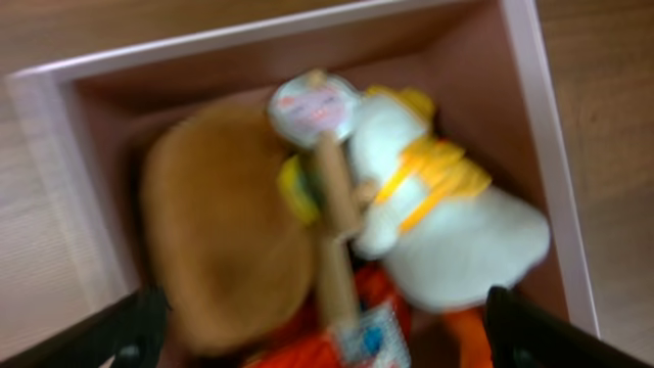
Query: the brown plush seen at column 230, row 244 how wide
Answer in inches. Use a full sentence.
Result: The estimated width of the brown plush seen at column 230, row 244 is 2.3in.
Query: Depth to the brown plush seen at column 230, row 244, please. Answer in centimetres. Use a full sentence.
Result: The brown plush seen at column 230, row 244 has a depth from the camera of 13.6cm.
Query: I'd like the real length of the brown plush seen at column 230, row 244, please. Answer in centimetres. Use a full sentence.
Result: Lengthwise, the brown plush seen at column 230, row 244 comes in at around 9.9cm.
